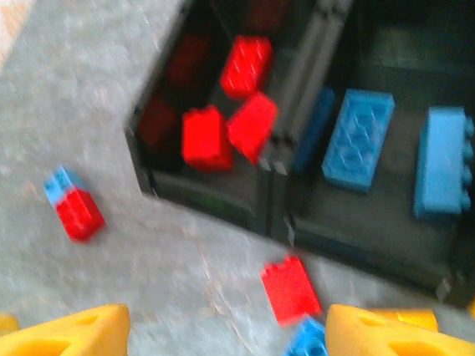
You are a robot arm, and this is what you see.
In top-left-origin pixel coordinates, is the y of the long blue brick at x=353, y=154 minus the y of the red lego at x=293, y=300 positive or negative?
negative

For someone looking through this camera's viewfinder, is the long blue brick at x=353, y=154 on their right or left?
right

To separate the red lego at x=293, y=300 from the gripper, is it good advice to move the red lego at x=293, y=300 toward the camera image's right?
yes

Which of the long blue brick at x=353, y=154 or the red lego at x=293, y=300 survives longer if the picture is cropped upward from its bottom?
the long blue brick

